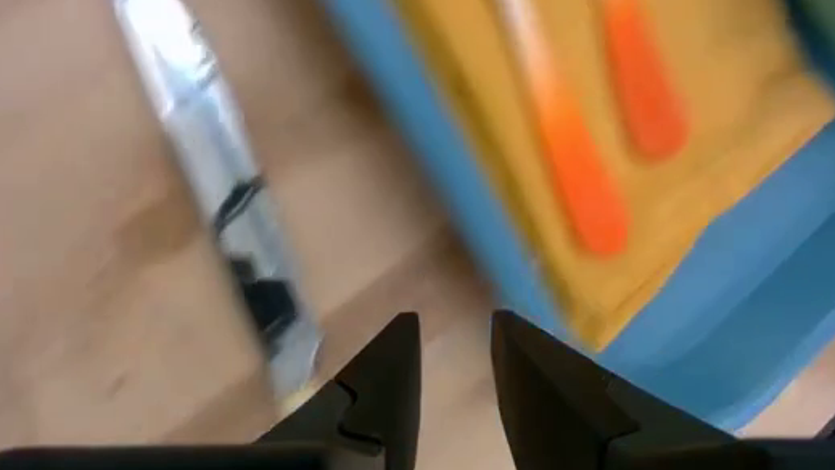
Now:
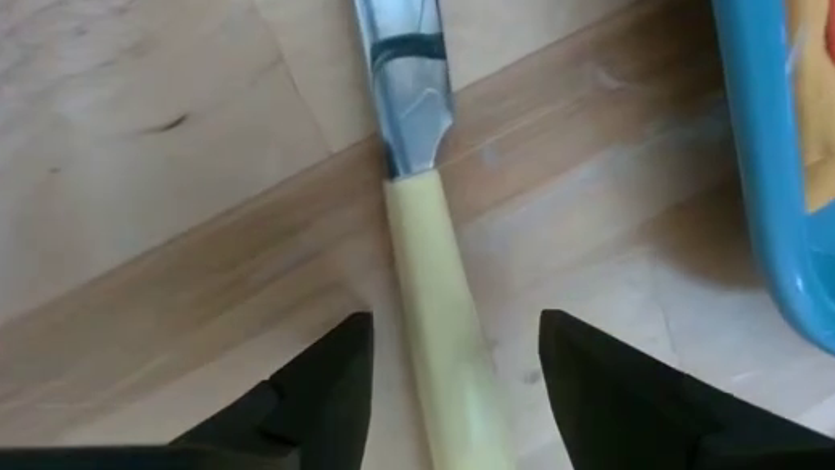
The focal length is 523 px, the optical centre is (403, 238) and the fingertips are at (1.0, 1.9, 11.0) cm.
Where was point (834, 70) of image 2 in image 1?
[577, 258]
